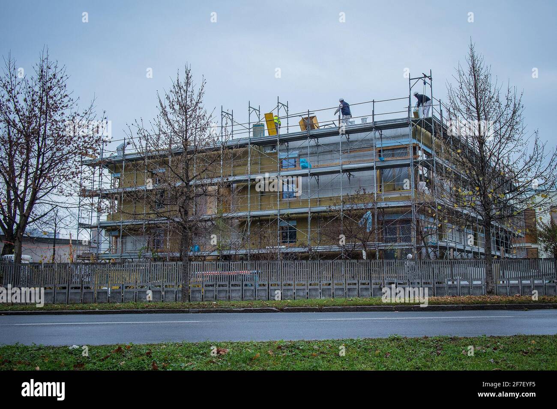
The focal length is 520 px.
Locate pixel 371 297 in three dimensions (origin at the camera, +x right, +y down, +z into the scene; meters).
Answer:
(3.76, 3.80, 20.95)

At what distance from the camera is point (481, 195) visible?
21.1m

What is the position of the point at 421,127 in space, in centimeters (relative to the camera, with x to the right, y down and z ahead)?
(922, -495, 3322)

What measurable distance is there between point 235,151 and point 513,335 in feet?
97.3

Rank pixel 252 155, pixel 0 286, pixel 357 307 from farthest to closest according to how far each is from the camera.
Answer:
pixel 252 155 → pixel 0 286 → pixel 357 307

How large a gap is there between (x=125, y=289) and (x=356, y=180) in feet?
58.5

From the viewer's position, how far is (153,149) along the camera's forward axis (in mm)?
23344

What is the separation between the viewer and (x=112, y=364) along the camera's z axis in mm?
6645

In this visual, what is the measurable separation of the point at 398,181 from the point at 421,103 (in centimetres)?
537

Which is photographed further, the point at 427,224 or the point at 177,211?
the point at 427,224

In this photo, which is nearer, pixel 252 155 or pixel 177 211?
pixel 177 211

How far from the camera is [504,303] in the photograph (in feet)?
57.6

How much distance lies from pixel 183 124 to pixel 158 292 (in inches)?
294

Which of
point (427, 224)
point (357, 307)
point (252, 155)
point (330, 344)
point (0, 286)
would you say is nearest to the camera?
point (330, 344)

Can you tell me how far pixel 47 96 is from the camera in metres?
23.2

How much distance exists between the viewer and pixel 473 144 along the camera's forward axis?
21.7m

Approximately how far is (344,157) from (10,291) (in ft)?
72.2

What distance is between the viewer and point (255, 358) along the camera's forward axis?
6.84m

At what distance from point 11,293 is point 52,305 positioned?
3.51 meters

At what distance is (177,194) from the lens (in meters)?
22.1

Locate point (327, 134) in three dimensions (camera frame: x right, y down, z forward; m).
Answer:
(3.36, -4.83, 35.41)

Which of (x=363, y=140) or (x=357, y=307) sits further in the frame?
(x=363, y=140)

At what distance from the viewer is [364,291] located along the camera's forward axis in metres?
22.7
